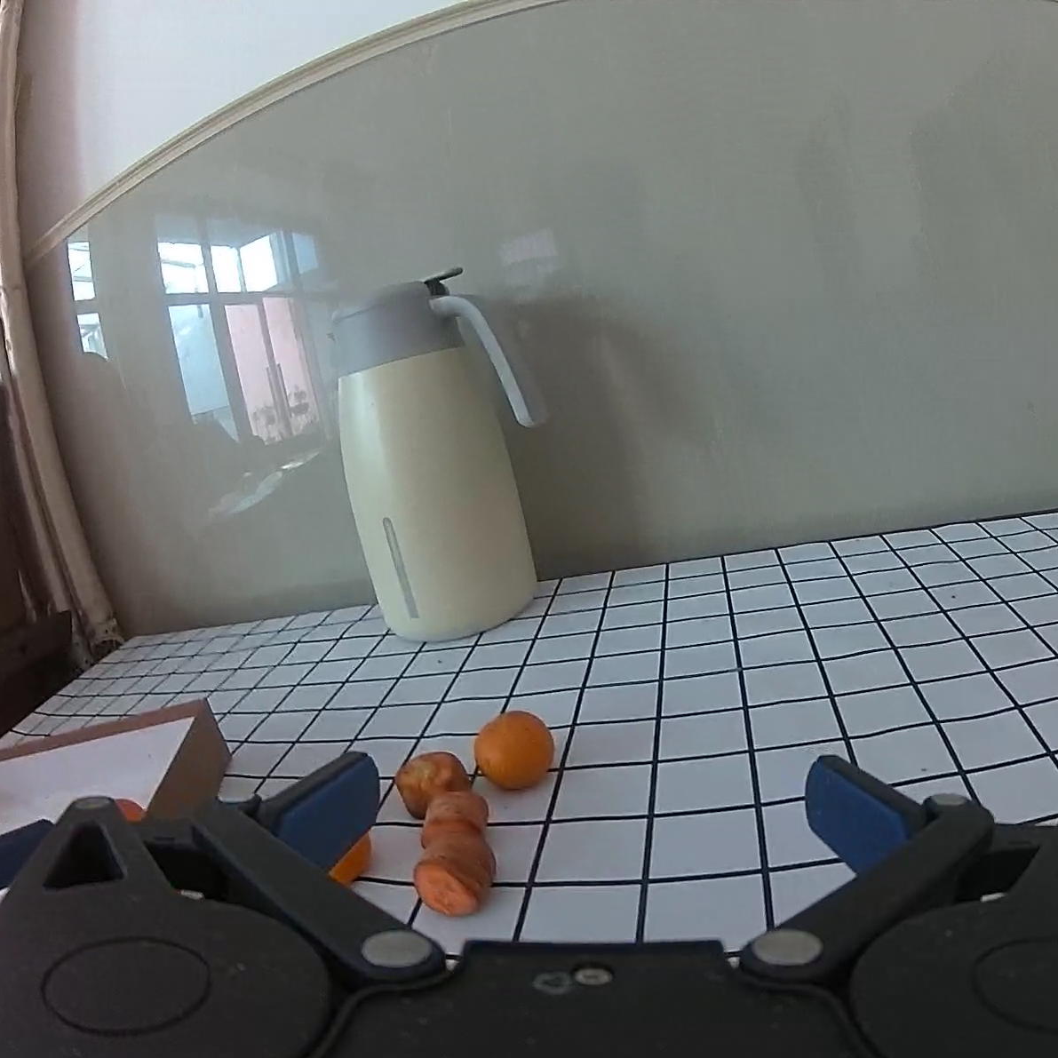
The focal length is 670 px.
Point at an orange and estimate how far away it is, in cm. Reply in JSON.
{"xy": [513, 747], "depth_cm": 30.4}
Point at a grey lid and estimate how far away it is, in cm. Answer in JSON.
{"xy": [395, 326], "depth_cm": 42.6}
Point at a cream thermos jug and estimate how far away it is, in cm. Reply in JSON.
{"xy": [430, 479], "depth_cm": 45.8}
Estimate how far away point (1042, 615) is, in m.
0.351
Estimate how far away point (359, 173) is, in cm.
49.5
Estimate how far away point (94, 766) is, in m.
0.355
